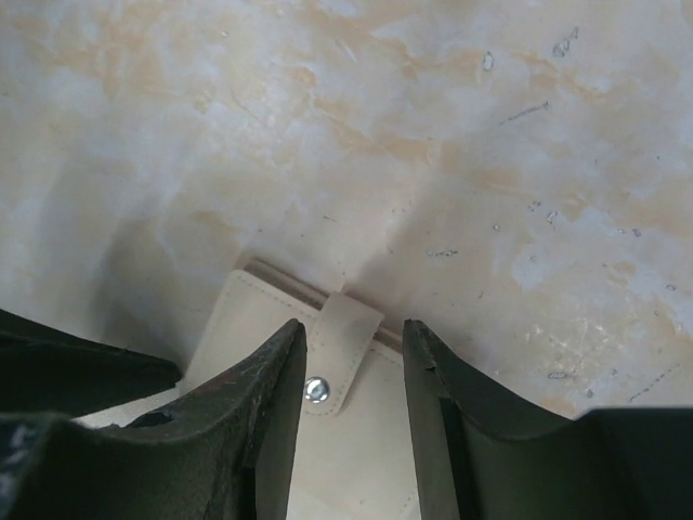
**Question:** Which has more distance from the camera: point (456,393) or point (311,25)?
**Answer:** point (311,25)

**Question:** What distance is point (379,220) from the camera at? [inches] Digits only.
**Answer:** 7.1

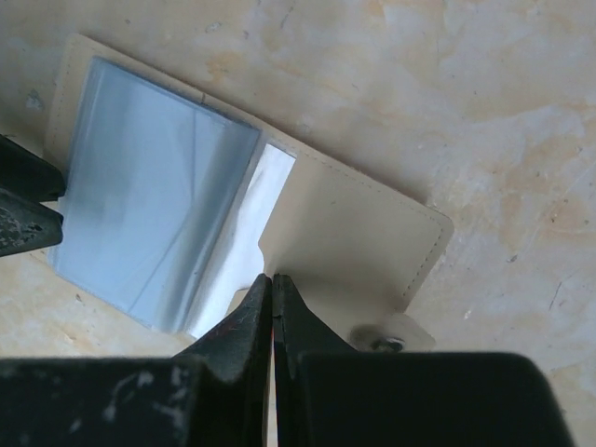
**Question:** Which has more distance from the camera: point (195,332) or point (511,109)?
**Answer:** point (195,332)

**Question:** What distance is point (310,54) from the camera at? [inches] Digits only.
**Answer:** 5.8

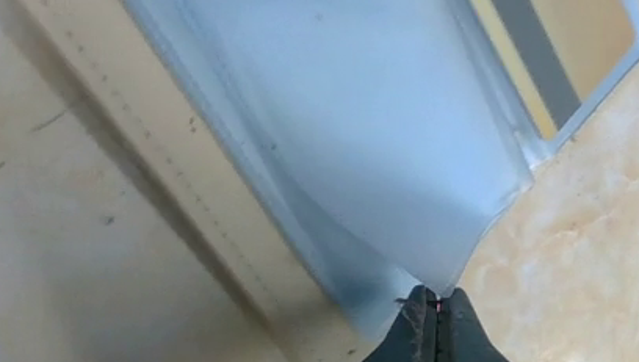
**Question:** Which has more distance from the camera: point (141,113) or point (362,235)?
**Answer:** point (362,235)

**Question:** What distance is point (505,86) from the camera at? [inches] Digits only.
**Answer:** 6.8

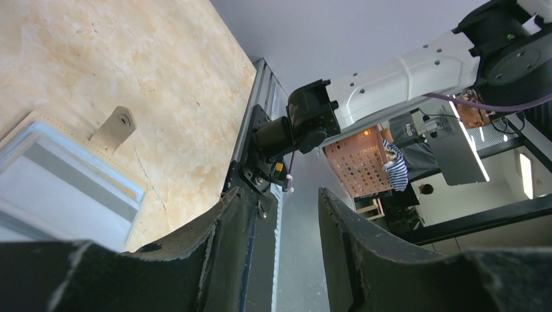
**Question:** Which has more distance from the camera: point (125,142) or point (314,115)?
**Answer:** point (314,115)

**Question:** What distance is point (288,141) from the camera at? [inches] Digits only.
**Answer:** 17.6

